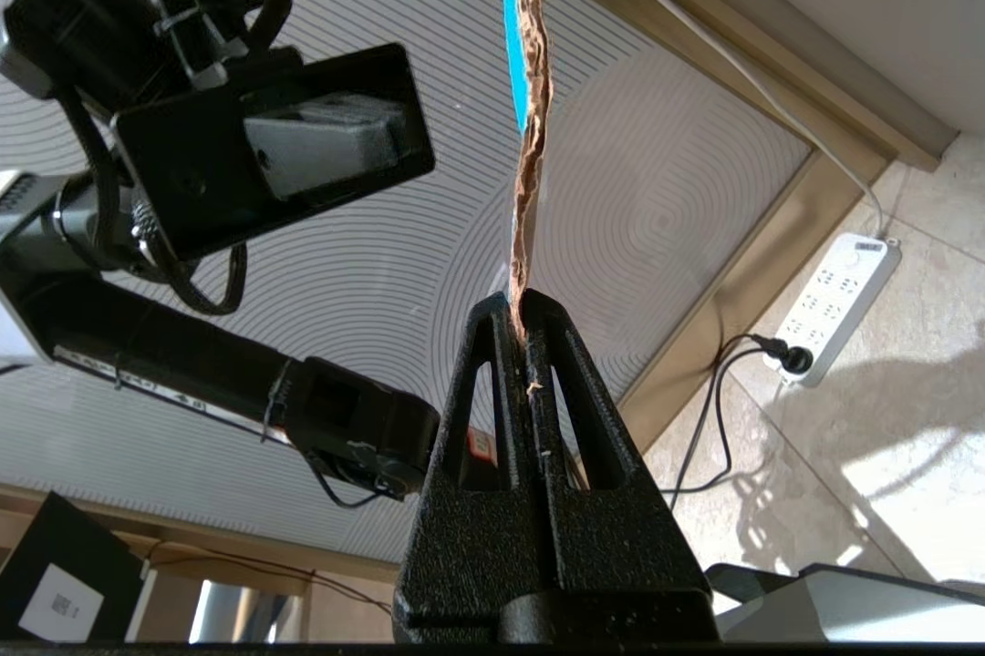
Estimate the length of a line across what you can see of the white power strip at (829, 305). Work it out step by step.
Actual span ~ 9.4 cm
Endpoints: (804, 289), (857, 323)
Apparent span = sqrt((857 - 804)**2 + (323 - 289)**2) = 63 px
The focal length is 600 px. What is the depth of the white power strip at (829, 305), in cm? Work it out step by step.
Depth = focal length * actual span / apparent span = 600 * 9.4 / 63 = 89.5 cm
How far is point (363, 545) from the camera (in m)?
1.182
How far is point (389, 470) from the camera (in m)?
0.481
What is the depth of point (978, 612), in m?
0.422
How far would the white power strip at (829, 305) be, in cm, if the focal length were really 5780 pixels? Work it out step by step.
Depth = focal length * actual span / apparent span = 5780 * 9.4 / 63 = 862.4 cm
